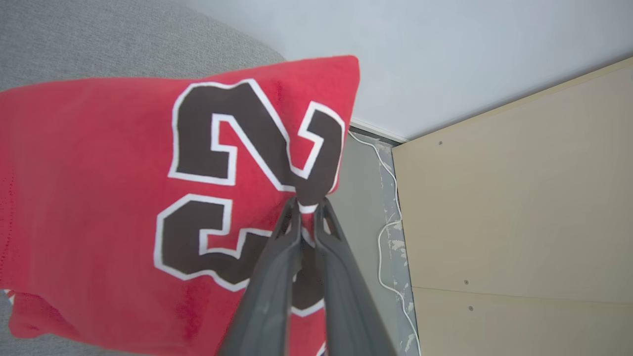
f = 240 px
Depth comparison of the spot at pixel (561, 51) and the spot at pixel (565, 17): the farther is the spot at pixel (561, 51).
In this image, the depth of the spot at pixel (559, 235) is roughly 57.2 centimetres.
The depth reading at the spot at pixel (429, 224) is 83.2 centimetres.
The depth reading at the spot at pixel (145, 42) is 24.6 centimetres.
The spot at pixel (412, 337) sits 79.3 centimetres from the camera.
